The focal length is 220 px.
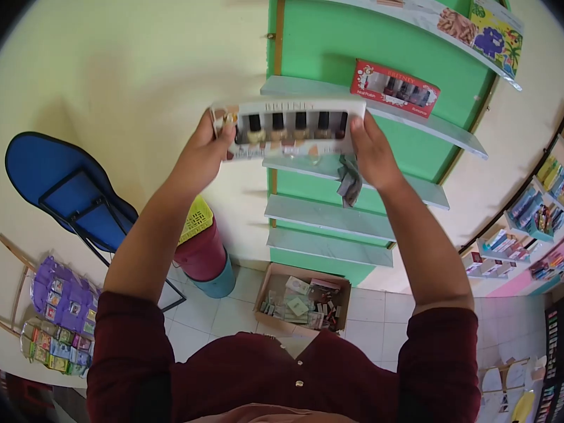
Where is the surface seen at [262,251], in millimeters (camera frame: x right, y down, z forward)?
(-122, 240, 1304)

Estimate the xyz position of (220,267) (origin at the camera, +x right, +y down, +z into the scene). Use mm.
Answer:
(-341, 304, 1134)

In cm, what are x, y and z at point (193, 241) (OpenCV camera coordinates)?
(-39.6, 13.3, 90.8)

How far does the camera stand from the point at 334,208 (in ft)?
2.746

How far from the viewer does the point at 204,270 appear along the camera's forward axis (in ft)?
3.312

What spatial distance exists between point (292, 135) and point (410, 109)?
0.345 meters

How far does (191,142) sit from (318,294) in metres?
1.386

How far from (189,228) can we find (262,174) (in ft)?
1.406

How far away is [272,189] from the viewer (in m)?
0.846

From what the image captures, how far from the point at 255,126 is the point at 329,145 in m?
0.113

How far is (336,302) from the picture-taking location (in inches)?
53.76

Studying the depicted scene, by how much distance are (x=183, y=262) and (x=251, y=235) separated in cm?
40.7

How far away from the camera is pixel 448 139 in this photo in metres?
0.401

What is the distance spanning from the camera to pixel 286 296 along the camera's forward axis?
4.519 ft

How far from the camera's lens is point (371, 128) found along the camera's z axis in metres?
0.275

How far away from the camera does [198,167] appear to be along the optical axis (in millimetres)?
260

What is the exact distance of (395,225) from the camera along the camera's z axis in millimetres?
309

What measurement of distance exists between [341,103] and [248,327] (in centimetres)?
138.8
